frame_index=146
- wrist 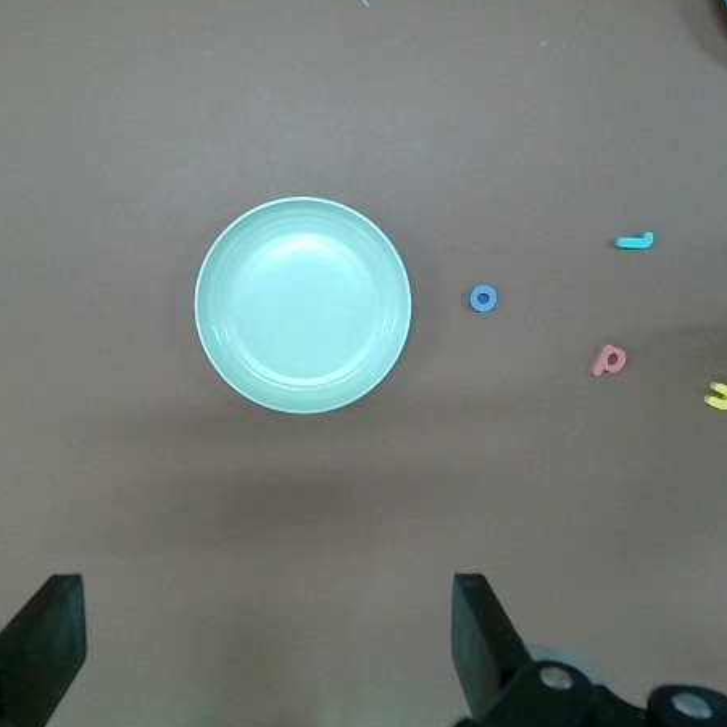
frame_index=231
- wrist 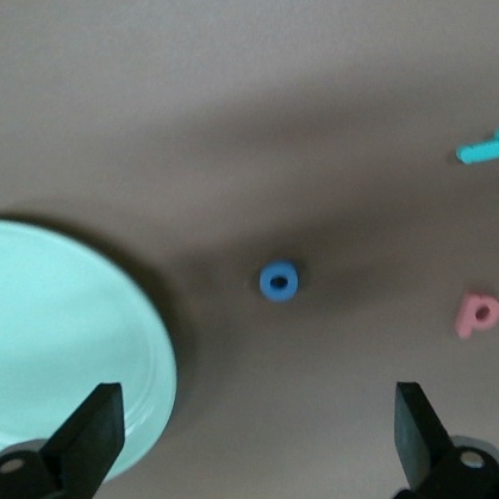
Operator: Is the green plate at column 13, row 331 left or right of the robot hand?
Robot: Left
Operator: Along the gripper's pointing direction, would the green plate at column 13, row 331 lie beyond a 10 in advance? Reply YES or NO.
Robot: NO
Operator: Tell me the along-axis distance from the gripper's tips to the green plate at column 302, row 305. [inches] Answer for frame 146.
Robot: Around 17 in
